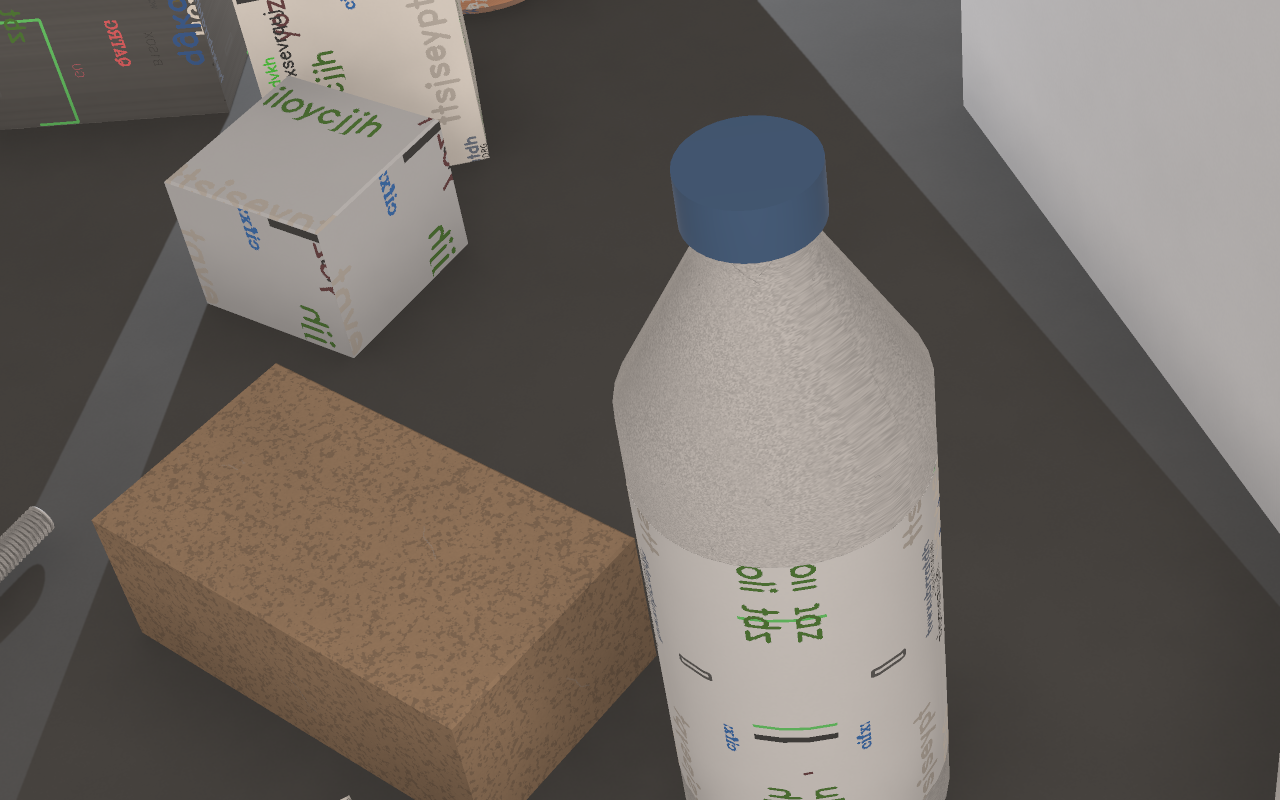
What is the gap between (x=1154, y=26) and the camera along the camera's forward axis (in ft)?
1.819

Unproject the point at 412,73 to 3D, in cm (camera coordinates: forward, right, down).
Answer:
(71.3, -7.8, -11.2)

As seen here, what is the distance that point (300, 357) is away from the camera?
677 mm

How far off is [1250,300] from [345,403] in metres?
0.248

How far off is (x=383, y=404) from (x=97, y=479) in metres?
0.092

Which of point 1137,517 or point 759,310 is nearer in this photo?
point 759,310

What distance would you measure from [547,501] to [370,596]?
5.3 cm

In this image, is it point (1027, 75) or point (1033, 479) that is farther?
point (1027, 75)

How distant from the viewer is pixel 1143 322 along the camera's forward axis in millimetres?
624

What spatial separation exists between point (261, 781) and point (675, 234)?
0.242 m

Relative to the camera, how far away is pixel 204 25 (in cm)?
76.0

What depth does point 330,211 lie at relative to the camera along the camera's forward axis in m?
0.642

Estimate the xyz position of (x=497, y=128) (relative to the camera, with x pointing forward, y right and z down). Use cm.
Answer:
(75.5, -5.2, -9.9)

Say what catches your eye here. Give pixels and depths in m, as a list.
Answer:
- box (320,213): 0.642 m

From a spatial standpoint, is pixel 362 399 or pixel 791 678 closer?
pixel 791 678

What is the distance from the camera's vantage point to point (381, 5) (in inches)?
27.28

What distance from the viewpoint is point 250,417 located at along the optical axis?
0.585 metres

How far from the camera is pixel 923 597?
1.505 feet
